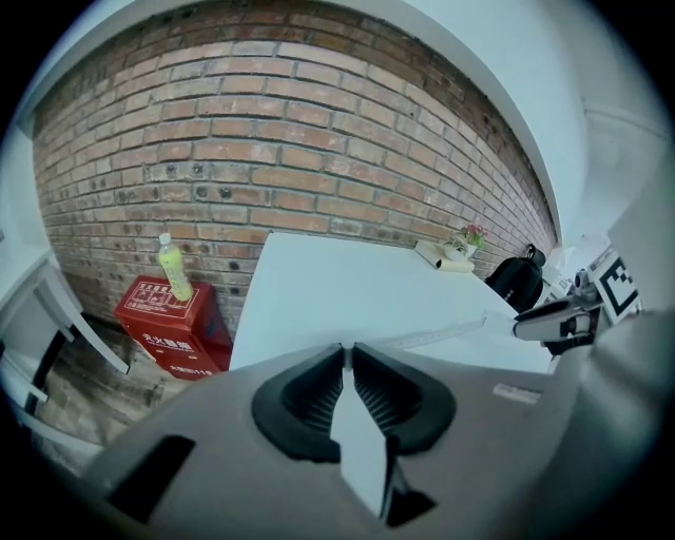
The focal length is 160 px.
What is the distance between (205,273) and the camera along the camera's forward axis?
17.83 inches

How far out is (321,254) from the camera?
39.6 cm

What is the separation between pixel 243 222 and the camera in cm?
40.7

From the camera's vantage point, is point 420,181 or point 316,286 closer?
point 316,286

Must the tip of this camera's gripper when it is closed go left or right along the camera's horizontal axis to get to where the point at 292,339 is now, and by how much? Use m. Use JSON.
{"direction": "left", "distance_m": 0.073}

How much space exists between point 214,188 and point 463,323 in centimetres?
70.3

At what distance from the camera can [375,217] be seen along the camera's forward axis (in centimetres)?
50.4

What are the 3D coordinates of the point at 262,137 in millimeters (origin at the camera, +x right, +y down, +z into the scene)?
(-198, -321, 304)

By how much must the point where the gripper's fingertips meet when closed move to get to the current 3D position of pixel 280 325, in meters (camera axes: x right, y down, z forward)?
(-0.094, 0.027, 0.095)

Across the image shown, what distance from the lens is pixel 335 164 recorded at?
386mm

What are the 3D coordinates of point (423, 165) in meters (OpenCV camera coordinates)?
(0.264, -0.334, 0.433)

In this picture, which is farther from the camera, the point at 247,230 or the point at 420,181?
the point at 420,181

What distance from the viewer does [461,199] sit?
0.54 m

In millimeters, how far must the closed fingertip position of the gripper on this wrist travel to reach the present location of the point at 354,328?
131

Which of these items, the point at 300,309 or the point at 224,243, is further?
the point at 224,243

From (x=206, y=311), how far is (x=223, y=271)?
148 millimetres

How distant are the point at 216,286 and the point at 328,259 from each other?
0.45 metres

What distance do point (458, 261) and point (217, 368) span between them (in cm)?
99.4

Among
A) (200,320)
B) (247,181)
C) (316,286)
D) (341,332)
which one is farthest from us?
(200,320)

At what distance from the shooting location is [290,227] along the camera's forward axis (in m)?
0.45

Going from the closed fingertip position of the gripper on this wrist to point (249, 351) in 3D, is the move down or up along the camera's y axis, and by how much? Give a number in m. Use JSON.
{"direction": "down", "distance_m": 0.048}

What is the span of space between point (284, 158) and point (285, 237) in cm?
21.2

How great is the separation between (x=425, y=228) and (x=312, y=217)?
0.43 m

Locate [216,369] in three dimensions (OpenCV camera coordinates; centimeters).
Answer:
(-50.3, 41.2, 47.3)

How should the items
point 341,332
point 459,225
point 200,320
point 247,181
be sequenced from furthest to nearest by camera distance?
point 459,225 → point 200,320 → point 247,181 → point 341,332

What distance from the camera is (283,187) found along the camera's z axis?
388 mm

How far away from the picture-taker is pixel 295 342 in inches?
7.50
